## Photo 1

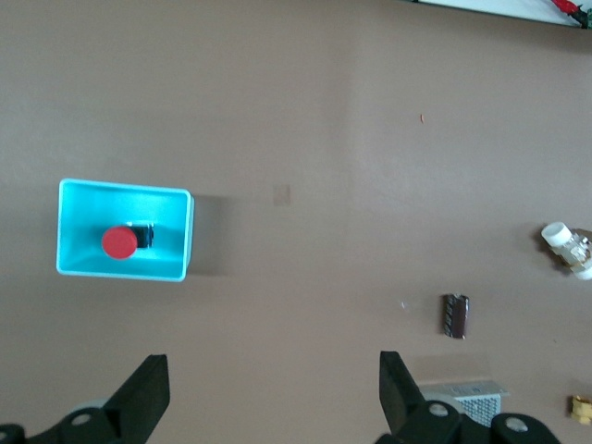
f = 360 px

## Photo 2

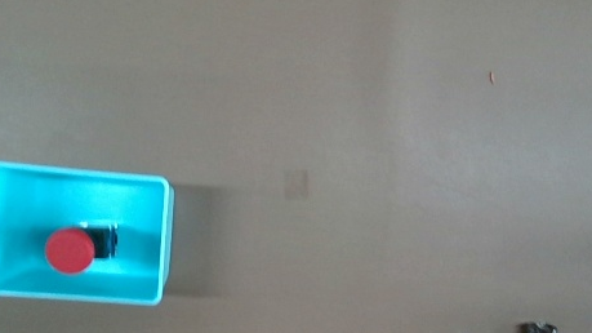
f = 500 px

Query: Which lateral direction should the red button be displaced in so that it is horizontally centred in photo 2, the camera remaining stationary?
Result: right
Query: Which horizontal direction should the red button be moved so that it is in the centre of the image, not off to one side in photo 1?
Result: right
